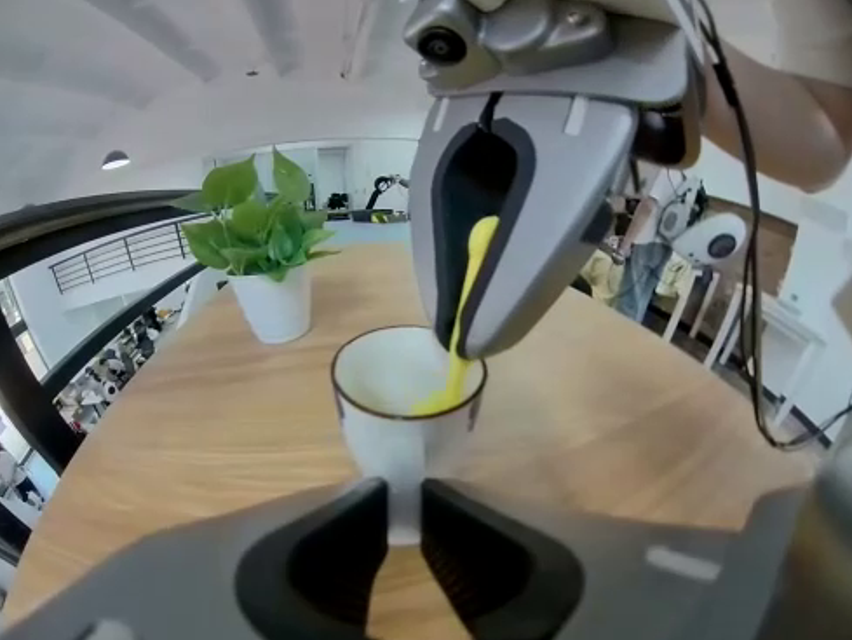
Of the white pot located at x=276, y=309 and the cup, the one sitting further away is the white pot.
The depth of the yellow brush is 13.0 centimetres.
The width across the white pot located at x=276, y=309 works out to 8.9 centimetres.
